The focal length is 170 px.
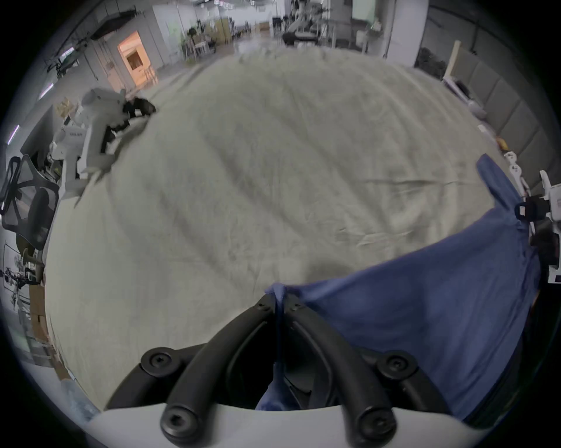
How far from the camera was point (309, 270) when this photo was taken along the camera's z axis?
0.121 m

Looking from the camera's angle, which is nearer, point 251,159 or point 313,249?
point 313,249

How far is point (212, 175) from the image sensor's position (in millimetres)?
161

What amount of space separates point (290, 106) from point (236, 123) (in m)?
0.082

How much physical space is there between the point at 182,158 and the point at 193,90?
0.283m

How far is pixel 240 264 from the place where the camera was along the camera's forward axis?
0.414ft

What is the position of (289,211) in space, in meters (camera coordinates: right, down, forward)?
(0.007, -0.012, 0.139)

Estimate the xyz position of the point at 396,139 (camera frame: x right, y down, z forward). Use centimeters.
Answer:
(15.5, -11.5, 16.8)

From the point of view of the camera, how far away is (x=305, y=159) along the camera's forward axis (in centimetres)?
15.9

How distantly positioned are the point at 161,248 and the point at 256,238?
0.100m

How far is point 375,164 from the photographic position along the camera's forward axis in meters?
0.153

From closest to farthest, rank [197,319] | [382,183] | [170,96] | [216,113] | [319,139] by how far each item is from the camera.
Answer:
[197,319]
[382,183]
[319,139]
[216,113]
[170,96]

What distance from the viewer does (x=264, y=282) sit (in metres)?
0.120

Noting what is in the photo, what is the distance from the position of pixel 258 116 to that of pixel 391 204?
0.196 metres

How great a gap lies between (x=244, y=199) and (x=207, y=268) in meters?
0.068

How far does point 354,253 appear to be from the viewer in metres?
0.122

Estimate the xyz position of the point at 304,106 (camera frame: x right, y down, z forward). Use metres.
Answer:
(0.034, -0.169, 0.198)

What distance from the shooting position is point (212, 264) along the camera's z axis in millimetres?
128

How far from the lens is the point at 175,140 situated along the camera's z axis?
199 mm

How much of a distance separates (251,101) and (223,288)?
264 millimetres

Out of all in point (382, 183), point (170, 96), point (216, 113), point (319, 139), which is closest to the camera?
point (382, 183)

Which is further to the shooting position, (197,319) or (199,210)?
(199,210)

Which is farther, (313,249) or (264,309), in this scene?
(313,249)
